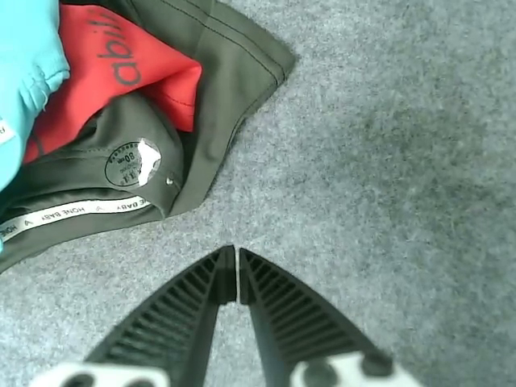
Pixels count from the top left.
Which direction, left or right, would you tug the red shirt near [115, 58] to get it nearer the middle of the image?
right
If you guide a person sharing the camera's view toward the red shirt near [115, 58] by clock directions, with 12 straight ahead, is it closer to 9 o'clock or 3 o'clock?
9 o'clock
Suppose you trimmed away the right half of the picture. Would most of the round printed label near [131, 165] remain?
yes
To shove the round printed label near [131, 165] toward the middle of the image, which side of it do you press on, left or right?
left
